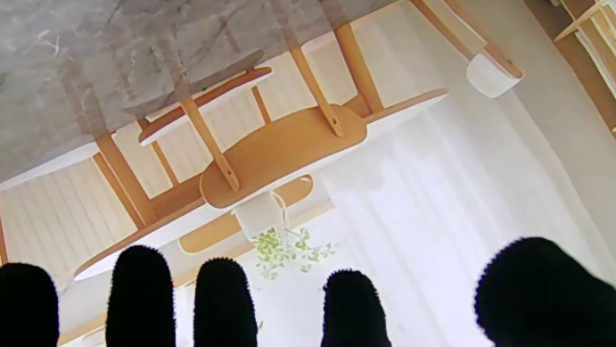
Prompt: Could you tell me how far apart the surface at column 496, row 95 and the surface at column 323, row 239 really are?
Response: 0.236 m

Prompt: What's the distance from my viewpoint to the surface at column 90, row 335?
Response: 0.449 m

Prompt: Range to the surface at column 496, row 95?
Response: 0.536 m

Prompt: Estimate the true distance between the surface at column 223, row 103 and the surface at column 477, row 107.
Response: 0.260 m

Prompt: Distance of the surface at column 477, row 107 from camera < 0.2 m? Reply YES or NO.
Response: NO

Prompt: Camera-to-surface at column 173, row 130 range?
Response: 0.501 m

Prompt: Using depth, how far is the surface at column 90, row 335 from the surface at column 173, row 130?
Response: 0.224 m

